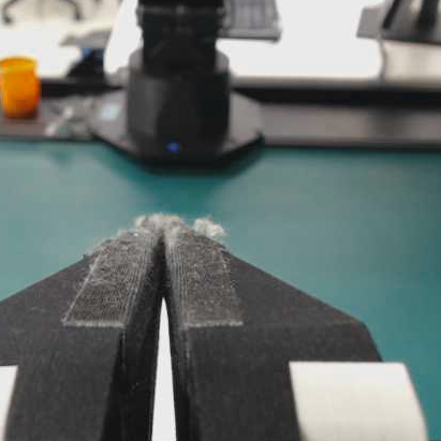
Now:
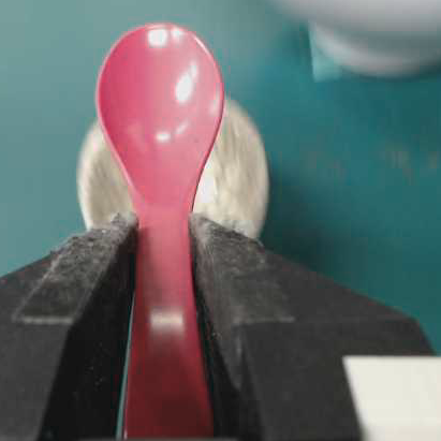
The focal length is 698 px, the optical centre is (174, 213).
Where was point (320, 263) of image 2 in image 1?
out of view
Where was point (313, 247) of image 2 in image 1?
out of view
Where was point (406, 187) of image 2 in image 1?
out of view
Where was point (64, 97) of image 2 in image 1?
out of view
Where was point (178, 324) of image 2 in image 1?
out of view
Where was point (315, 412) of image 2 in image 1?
on the gripper
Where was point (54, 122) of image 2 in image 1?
out of view
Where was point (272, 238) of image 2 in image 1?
out of view
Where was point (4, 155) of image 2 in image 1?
out of view
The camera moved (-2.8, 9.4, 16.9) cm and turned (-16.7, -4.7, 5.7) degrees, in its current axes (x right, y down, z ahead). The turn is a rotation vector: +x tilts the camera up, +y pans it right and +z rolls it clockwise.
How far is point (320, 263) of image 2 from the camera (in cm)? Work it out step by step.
Same point in image 1: out of view, so can't triangulate
Estimated depth ≈ 23.1 cm
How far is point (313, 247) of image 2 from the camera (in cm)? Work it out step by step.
Same point in image 1: out of view, so can't triangulate
Estimated depth ≈ 23.6 cm
